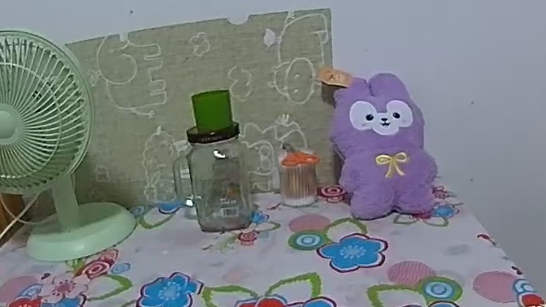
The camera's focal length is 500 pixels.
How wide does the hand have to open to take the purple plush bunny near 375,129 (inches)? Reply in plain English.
The purple plush bunny near 375,129 is roughly 4.6 inches across.

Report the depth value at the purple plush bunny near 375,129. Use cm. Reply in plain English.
In this image, the depth of the purple plush bunny near 375,129 is roughly 67.8 centimetres.

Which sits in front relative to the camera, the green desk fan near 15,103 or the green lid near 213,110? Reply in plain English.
In the depth comparison of the green desk fan near 15,103 and the green lid near 213,110, the closer one is the green desk fan.

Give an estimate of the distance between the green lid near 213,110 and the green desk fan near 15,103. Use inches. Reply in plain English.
From the green lid near 213,110 to the green desk fan near 15,103 it is 10.1 inches.

